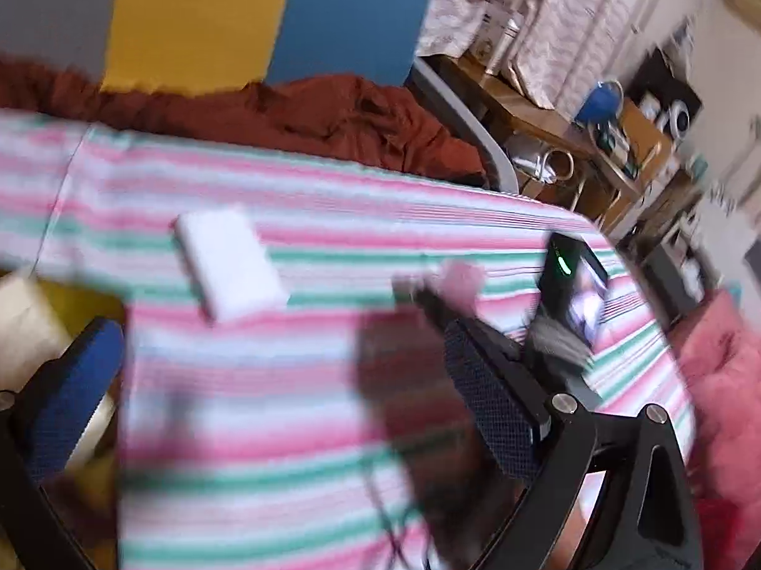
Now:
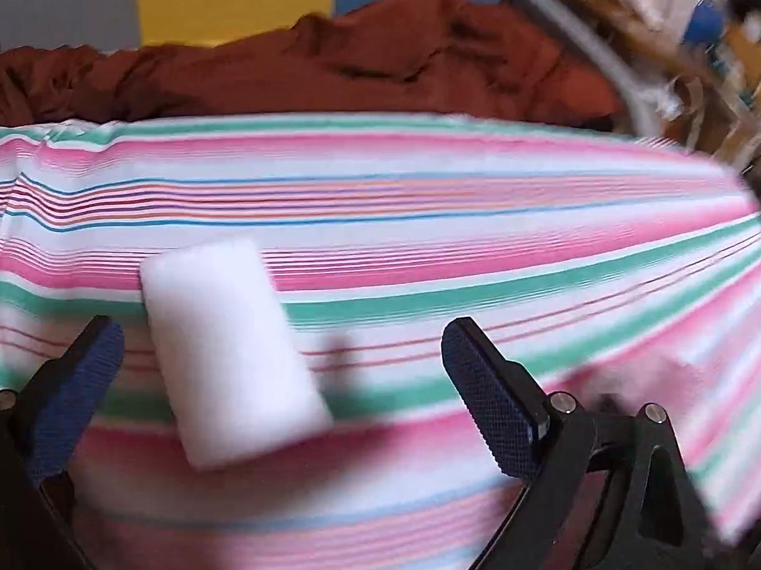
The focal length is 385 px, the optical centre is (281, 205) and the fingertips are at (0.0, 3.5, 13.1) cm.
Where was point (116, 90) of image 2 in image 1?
[138, 112]
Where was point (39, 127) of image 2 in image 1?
[74, 125]
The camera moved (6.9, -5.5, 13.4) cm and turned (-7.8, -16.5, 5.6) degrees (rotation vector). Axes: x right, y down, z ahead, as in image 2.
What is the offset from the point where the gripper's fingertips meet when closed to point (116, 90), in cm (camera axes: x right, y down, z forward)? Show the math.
Match in image 1: (138, 112)
Lens distortion: large, but it has little effect on this depth
With the camera's turn undone = (138, 112) rotated by (7.8, 16.5, -5.6) degrees = (241, 71)
Shift in x = 241 − 116 = 125 px
Pixels from centre = 241 − 281 = -40 px
Depth = (focal length × move right − pixels from centre × move ahead) ÷ shift = (385 × 6.9 − (-40) × 13.4) ÷ 125 = (2656.5 − (-536)) ÷ 125 = 3192.5 ÷ 125 = 25.5 cm
Right of the camera ≈ -12.1 cm
Down from the camera ≈ -8.4 cm
Offset = (right, down, depth) − fingertips = (-12.1, -8.4, 25.5) − (0.0, 3.5, 13.1) = (-12.1, -11.9, 12.4) cm
Between the fingers? no
